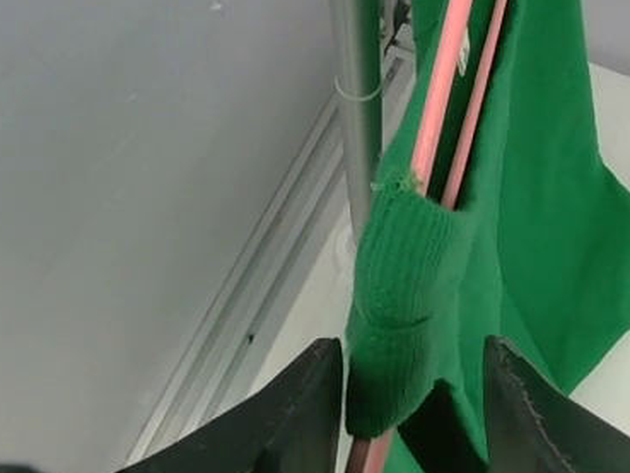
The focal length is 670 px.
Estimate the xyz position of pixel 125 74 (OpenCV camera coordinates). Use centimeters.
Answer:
(-10.3, -8.9, 39.0)

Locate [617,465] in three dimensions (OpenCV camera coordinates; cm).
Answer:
(3.5, 2.7, 7.3)

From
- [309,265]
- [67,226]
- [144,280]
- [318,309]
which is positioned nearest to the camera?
[67,226]

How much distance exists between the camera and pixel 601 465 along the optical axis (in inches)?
2.90

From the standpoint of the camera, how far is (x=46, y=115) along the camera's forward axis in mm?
348

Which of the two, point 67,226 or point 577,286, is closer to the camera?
point 67,226

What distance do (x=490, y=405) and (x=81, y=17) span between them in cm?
29.7

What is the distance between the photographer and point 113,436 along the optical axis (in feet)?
1.768

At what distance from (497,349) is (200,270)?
0.459 m

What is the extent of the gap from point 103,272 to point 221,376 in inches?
6.43

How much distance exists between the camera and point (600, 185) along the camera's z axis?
49.4 centimetres

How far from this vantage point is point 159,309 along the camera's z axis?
1.748 feet

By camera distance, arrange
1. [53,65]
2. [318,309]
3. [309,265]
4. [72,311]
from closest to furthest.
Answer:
[53,65] < [72,311] < [318,309] < [309,265]

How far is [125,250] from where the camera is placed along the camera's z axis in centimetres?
45.9

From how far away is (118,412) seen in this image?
53.3 cm

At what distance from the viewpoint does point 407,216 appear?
0.421 ft

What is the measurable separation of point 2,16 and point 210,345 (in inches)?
13.39

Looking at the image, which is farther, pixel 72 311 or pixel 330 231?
pixel 330 231

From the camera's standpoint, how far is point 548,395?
10.2cm

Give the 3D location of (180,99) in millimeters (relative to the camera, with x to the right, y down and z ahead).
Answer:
(-85, -88, 449)

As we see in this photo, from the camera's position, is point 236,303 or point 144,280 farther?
point 236,303

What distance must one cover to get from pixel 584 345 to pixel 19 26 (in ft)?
1.402

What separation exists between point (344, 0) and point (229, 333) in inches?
14.30
